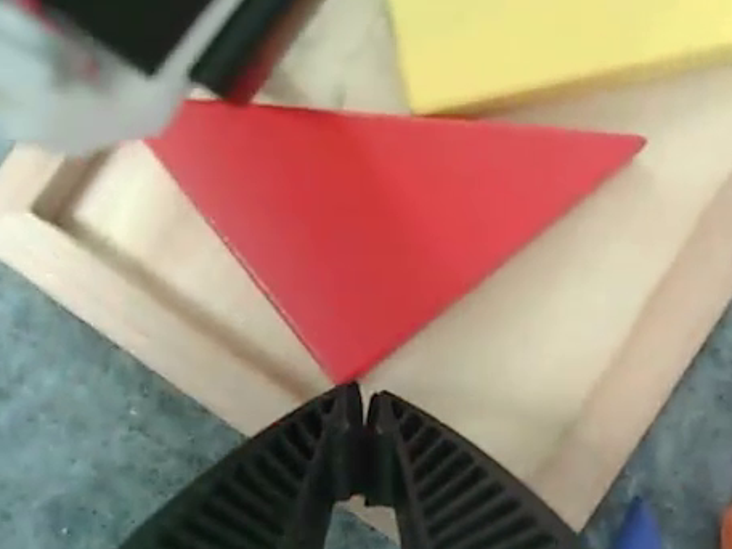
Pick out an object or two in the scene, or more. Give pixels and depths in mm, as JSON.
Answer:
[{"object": "red triangle", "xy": [370, 222], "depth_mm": 128}, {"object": "tray", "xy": [731, 230], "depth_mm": 127}]

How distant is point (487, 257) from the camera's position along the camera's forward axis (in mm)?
124

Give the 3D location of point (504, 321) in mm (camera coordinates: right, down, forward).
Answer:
(25, 9, 129)

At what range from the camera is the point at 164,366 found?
0.136 m

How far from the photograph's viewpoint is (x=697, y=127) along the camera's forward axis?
0.129 metres

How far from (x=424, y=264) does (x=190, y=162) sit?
0.046 metres

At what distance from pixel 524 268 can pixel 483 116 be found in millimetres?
29

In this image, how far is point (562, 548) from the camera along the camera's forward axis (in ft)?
0.278

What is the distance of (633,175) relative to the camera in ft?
0.426

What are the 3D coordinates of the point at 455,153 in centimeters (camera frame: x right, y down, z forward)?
(1.6, -2.1, 12.7)

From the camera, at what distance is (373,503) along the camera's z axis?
0.379 feet

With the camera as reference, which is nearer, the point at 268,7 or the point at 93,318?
the point at 268,7

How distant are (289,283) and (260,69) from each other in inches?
1.93

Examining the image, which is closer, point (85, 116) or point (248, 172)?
point (85, 116)

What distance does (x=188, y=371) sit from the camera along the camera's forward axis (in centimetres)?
13.6

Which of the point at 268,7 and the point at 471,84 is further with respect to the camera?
the point at 471,84

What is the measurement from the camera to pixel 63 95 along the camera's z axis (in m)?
0.063

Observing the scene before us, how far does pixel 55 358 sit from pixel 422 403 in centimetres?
6.9
